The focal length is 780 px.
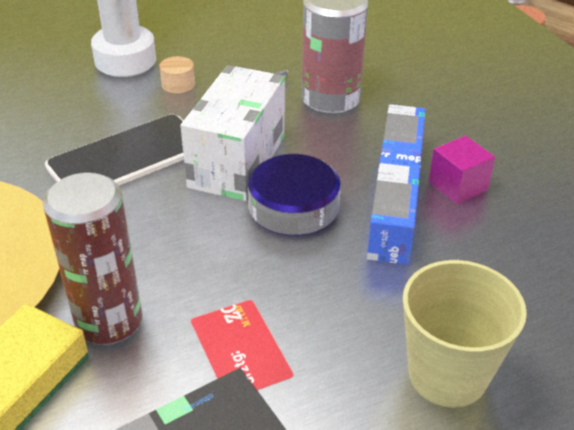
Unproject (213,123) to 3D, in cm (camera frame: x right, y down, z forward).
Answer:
(-6.6, -8.3, 71.0)

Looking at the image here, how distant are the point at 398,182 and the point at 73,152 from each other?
0.327 metres

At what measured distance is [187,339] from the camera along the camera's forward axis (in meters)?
0.616

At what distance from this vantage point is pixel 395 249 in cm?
67.0

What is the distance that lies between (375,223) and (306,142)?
0.617ft

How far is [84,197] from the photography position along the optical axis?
53.7 cm

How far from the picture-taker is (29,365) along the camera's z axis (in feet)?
1.826

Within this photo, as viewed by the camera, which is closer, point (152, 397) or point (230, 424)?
point (230, 424)

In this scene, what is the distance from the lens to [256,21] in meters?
1.015

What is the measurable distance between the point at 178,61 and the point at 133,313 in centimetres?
37.8

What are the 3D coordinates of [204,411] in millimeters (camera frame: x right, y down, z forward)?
(-51, 123, 489)

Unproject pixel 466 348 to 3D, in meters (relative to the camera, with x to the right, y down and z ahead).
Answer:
(0.118, 0.088, 0.507)

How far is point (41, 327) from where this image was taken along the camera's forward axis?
58.3cm

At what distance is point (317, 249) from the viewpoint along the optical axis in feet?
2.276

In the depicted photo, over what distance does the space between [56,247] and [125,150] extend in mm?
256

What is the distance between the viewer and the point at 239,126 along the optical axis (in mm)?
706

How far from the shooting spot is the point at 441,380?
1.780ft

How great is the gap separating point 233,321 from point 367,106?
343mm

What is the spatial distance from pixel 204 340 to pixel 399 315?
0.159m
